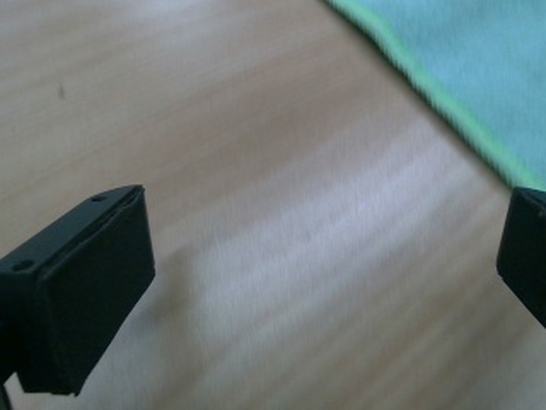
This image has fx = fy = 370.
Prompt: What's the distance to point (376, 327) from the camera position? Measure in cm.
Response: Around 10.2cm.

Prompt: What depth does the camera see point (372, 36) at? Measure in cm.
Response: Around 14.9cm.

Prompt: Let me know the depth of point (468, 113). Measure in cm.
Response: Around 13.1cm.

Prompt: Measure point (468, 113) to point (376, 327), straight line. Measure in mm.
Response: Around 85mm.

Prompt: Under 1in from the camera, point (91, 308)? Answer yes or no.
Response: No.

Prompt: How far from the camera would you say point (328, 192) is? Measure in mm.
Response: Around 120mm.

